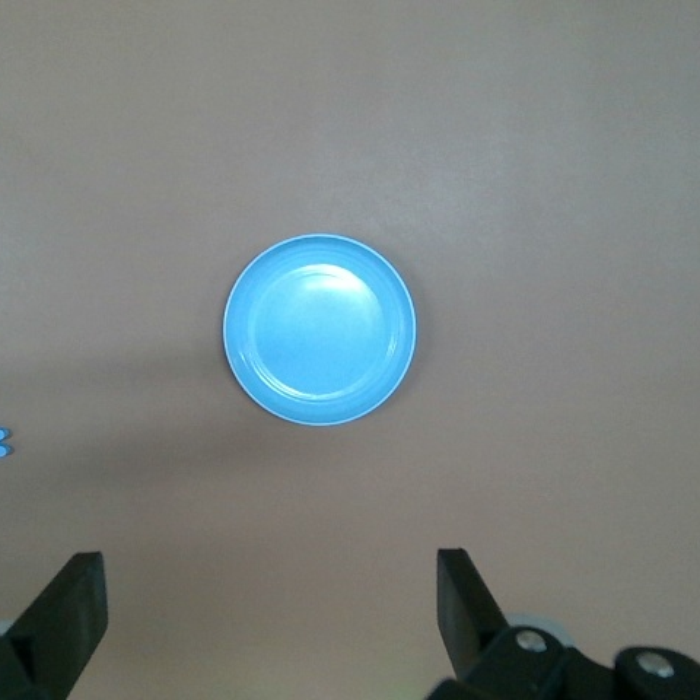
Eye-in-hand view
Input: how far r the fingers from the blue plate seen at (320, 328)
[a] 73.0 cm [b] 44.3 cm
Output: b
